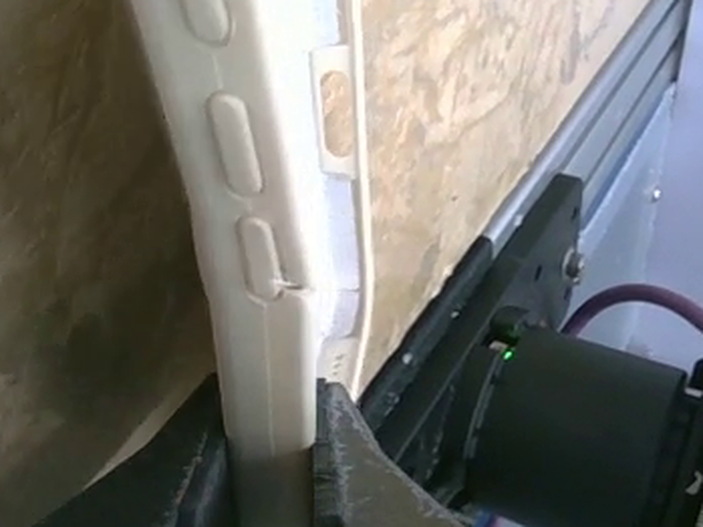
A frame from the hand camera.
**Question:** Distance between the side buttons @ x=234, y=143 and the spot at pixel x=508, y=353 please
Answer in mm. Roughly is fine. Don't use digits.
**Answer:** Two hundred seventeen millimetres

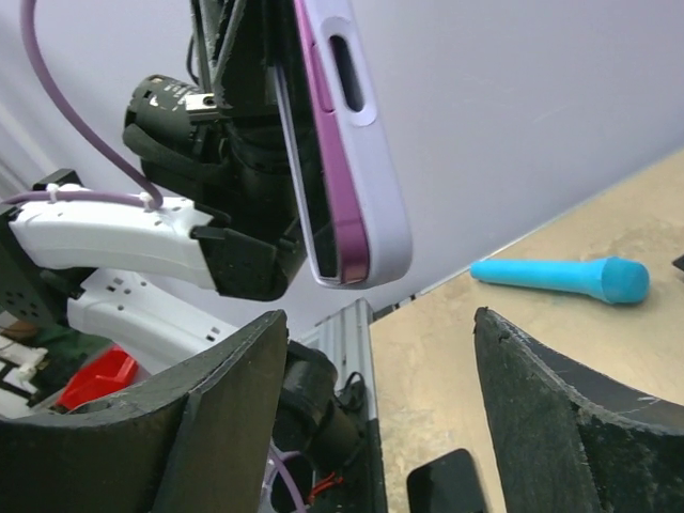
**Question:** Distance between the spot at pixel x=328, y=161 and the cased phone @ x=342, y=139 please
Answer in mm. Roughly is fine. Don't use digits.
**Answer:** Six millimetres

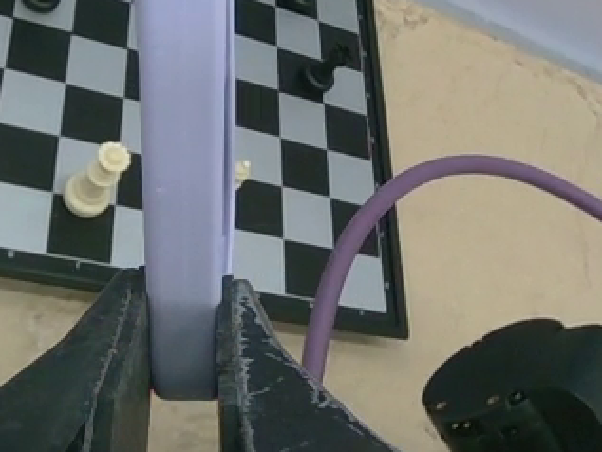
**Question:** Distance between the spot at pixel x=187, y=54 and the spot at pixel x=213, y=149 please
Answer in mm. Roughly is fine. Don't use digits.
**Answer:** Fourteen millimetres

